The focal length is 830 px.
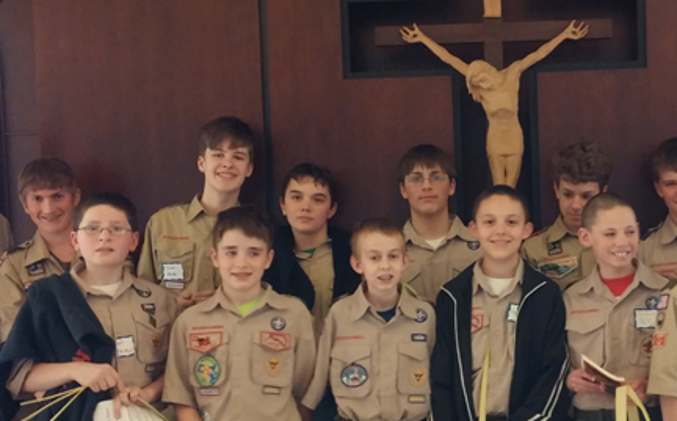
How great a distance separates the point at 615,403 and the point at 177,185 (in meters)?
1.94

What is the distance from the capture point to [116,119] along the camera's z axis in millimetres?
3508

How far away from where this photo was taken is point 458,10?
3.56 m

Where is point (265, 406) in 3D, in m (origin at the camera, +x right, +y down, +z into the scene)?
(-0.23, 0.61, 2.58)

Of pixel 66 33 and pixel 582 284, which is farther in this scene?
pixel 66 33

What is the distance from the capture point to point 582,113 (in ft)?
10.8

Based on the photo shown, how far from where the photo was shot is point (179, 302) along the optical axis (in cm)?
291

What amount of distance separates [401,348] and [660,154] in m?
1.25

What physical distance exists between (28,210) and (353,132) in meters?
1.26

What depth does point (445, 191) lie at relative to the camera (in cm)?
304

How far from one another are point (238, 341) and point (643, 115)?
1.84 m

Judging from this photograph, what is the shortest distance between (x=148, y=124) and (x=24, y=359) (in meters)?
1.20

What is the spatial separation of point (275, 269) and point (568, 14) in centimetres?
167

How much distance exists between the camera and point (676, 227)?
2.91 m

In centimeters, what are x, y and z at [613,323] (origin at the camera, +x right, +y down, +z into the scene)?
(87, 36, 257)

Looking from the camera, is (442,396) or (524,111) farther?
(524,111)

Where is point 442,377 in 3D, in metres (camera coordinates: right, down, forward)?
(0.32, 0.52, 2.54)

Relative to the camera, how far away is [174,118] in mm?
3484

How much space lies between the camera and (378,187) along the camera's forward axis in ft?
11.1

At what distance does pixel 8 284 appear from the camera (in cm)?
300

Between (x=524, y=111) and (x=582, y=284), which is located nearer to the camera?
(x=582, y=284)
